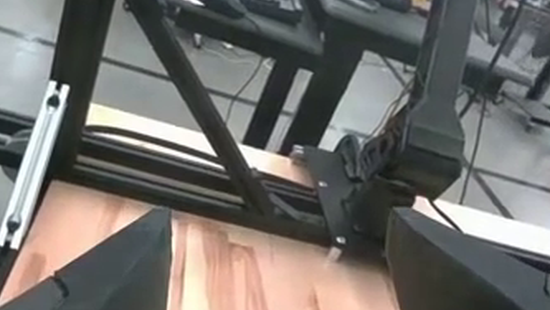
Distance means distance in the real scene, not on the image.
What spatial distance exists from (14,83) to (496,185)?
265.0cm

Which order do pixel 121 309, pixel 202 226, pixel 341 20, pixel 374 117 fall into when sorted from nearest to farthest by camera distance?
pixel 121 309 < pixel 202 226 < pixel 341 20 < pixel 374 117

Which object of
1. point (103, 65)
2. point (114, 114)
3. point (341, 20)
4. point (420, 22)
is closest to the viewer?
point (114, 114)

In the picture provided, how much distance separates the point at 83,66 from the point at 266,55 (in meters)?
0.620

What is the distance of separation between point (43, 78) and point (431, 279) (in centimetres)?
252.4

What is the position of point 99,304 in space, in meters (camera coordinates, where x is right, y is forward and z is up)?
(-0.022, 0.065, -0.019)

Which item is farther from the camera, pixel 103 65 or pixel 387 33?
pixel 103 65

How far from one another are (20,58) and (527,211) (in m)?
2.763

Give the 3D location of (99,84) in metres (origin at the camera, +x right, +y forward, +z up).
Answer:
(-0.837, 2.488, 0.335)

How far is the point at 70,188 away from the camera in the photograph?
525mm

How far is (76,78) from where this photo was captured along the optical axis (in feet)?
1.559

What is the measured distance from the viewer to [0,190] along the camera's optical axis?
1.698 m

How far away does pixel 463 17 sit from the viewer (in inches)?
22.83

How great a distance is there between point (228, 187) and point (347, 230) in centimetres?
14.1

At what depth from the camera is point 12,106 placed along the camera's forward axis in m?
2.067

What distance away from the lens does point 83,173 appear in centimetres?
53.2

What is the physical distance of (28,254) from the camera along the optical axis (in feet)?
1.429

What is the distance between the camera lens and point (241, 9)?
103.1 centimetres

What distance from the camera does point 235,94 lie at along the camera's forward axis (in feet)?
9.780

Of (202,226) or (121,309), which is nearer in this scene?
(121,309)

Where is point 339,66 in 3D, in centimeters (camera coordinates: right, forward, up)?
(12.8, 109.7, 18.0)

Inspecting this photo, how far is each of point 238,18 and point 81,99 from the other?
1.902 ft
